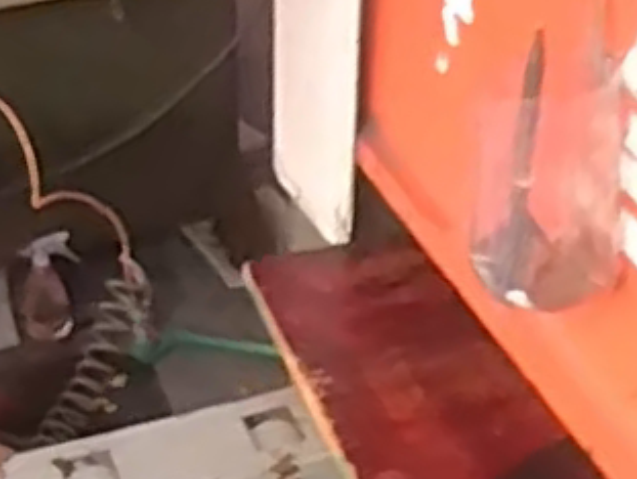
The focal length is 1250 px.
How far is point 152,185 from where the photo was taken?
2232 mm

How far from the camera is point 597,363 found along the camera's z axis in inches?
27.37

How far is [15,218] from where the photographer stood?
7.123ft

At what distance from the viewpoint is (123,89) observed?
6.460 feet

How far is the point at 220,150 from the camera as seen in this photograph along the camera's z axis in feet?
7.771

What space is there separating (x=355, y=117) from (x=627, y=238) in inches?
13.06

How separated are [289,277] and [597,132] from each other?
348 millimetres

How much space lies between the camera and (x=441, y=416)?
2.658ft

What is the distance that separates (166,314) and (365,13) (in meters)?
1.685

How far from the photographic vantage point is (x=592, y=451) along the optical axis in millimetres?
696

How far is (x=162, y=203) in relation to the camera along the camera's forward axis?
233.2 centimetres

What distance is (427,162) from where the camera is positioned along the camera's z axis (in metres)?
0.848

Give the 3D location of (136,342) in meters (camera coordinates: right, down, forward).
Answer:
(-0.318, 0.181, 2.161)

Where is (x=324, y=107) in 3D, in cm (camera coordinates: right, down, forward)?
(0.4, -10.2, 97.5)

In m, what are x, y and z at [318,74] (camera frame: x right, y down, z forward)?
(-0.001, -0.127, 0.971)
